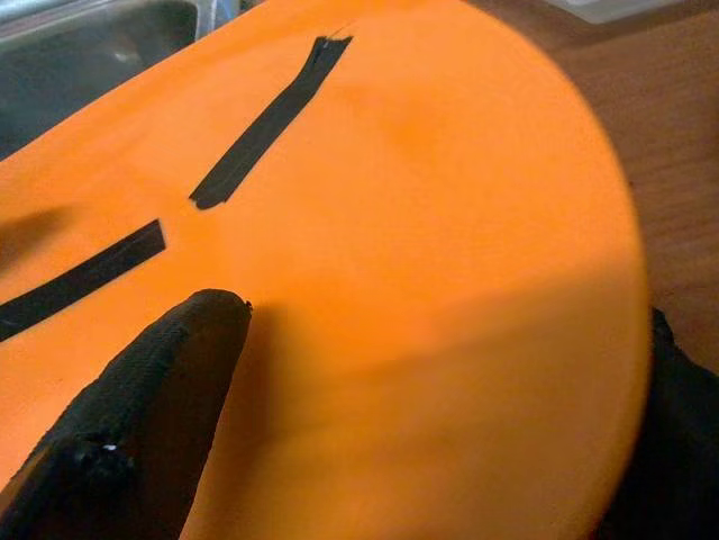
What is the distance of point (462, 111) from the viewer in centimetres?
10.7

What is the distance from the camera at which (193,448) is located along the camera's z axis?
3.00 inches

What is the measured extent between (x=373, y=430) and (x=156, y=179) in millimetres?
120

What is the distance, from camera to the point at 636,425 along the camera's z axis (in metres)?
0.065

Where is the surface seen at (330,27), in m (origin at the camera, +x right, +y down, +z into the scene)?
(-0.009, -0.084, 0.159)

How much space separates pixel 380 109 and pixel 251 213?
0.151 feet

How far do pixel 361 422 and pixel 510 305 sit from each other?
35 mm

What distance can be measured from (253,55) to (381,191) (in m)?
0.094

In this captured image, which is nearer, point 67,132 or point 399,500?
point 399,500

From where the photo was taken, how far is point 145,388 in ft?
0.213

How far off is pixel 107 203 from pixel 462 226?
5.11 inches

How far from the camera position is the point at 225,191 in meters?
0.138

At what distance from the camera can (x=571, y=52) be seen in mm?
167

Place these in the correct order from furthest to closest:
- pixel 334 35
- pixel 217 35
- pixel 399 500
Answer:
1. pixel 217 35
2. pixel 334 35
3. pixel 399 500

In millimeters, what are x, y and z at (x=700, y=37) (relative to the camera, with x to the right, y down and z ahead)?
(118, -79, 156)

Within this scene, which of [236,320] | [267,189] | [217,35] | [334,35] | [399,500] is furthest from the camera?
[217,35]

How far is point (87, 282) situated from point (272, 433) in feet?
0.279

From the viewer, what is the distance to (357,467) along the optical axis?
0.079 m

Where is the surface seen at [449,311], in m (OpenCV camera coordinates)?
(0.018, 0.009, 0.086)

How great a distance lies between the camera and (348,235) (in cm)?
10.8

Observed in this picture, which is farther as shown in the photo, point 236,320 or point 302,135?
point 302,135

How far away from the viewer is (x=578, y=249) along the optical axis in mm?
76

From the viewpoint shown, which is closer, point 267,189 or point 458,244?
point 458,244
